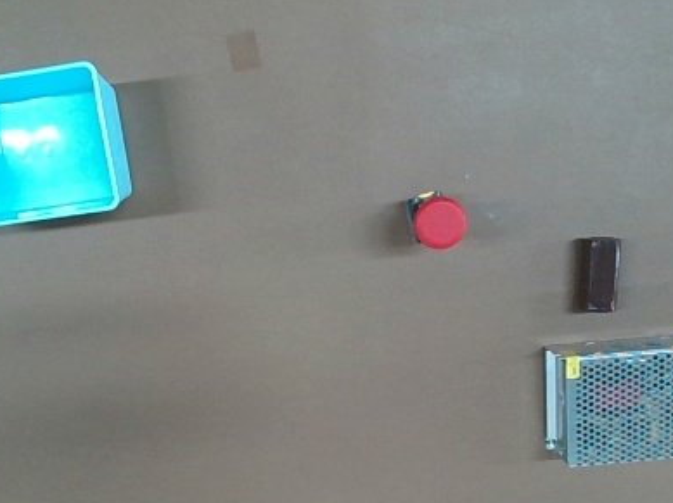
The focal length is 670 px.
How far off is the red button from whoever took this picture, in cm? Digits only.
Answer: 50.0
In the real world, how wide is the red button, in cm? Digits only.
Answer: 4.0
